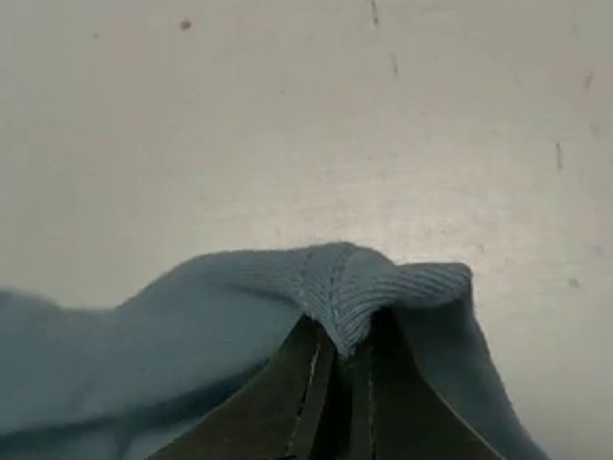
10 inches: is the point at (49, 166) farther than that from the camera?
Yes.
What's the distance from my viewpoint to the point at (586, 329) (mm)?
419 millimetres.
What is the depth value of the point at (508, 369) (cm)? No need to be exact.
42 centimetres.
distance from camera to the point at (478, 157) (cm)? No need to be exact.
45 centimetres.
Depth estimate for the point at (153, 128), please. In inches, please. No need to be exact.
19 inches.
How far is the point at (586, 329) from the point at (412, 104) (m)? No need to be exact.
0.15 metres.
